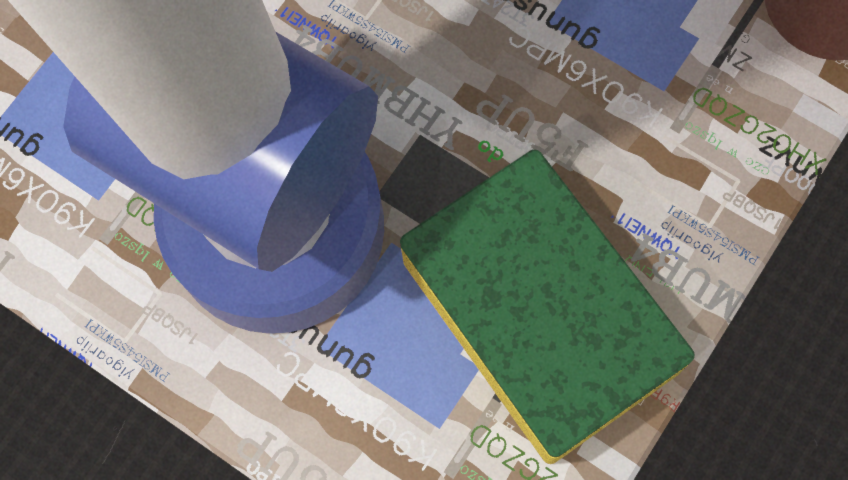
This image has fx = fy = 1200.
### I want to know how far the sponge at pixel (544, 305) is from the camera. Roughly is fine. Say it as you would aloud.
forty-three centimetres

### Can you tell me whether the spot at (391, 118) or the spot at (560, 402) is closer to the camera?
the spot at (560, 402)

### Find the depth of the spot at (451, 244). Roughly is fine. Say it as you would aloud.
forty-four centimetres

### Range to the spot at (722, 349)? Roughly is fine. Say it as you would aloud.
one hundred ten centimetres

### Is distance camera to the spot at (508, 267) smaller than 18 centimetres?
no

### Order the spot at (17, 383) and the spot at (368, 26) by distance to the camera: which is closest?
the spot at (368, 26)

